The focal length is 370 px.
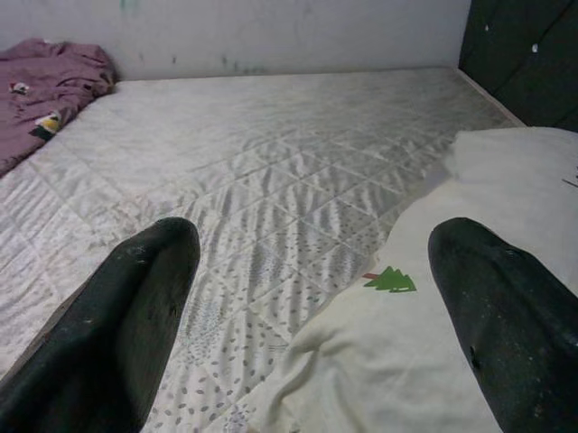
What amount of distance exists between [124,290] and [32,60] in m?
1.548

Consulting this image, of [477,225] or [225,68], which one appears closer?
[477,225]

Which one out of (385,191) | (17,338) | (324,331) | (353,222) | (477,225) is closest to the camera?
(477,225)

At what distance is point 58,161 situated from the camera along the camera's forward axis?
0.889 metres

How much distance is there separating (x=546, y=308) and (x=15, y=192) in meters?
0.978

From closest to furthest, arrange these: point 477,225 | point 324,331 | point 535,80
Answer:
point 477,225
point 324,331
point 535,80

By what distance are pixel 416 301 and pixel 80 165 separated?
0.842 meters

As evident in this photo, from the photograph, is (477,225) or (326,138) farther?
(326,138)

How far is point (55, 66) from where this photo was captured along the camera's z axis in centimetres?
121.3

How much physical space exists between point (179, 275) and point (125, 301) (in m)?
0.027

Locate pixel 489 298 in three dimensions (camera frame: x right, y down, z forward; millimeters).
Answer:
(40, 16, 74)

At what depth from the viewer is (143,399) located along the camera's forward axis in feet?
0.236

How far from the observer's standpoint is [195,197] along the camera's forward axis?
736 millimetres

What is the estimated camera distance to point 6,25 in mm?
1272

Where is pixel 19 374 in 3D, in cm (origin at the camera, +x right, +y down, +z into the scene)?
(-4.0, 2.3, 5.2)

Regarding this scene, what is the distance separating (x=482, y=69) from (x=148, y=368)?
130.6 cm

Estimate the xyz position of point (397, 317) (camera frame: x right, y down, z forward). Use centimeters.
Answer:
(9.6, 9.2, 33.9)

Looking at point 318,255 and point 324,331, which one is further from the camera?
point 318,255

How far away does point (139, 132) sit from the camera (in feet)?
3.266

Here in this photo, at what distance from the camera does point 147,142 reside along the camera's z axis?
943 mm

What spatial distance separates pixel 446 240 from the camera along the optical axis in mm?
96

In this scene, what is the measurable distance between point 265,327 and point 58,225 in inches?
18.72

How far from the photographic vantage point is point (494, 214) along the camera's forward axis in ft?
1.325
